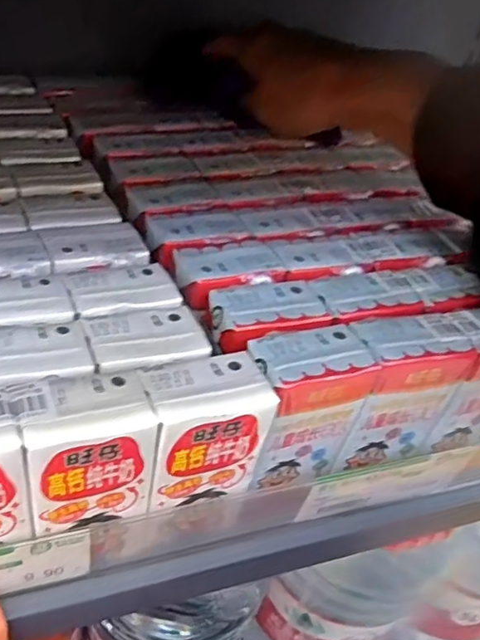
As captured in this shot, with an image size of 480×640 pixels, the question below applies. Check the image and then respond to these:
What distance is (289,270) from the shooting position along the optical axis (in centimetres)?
31.0

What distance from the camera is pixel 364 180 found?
415 millimetres

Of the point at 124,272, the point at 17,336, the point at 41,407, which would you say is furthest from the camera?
the point at 124,272

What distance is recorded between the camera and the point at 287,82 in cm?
39.8

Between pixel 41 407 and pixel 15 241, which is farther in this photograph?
pixel 15 241

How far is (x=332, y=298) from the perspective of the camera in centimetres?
29.4

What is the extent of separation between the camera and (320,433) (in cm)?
27.0

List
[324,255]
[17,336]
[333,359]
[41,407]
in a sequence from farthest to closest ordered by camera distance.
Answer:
[324,255] → [333,359] → [17,336] → [41,407]

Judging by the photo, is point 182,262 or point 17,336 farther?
point 182,262

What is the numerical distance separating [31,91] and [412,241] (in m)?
0.289

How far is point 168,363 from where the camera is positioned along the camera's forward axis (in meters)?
0.233

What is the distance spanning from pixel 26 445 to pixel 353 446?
0.543ft

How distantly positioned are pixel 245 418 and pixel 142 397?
0.135 ft

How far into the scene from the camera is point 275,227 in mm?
342

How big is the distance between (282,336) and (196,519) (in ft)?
0.294

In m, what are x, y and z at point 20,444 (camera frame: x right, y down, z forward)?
(-0.075, 0.042, 0.185)

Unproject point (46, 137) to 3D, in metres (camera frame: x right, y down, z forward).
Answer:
(-0.125, -0.111, 0.390)

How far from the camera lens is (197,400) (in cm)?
22.1

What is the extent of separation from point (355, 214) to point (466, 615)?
0.453m

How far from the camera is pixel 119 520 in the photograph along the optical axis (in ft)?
0.756

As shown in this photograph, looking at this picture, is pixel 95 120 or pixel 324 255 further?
pixel 95 120

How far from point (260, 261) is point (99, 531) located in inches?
6.19

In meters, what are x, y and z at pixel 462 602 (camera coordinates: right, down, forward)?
(0.224, 0.287, 0.577)
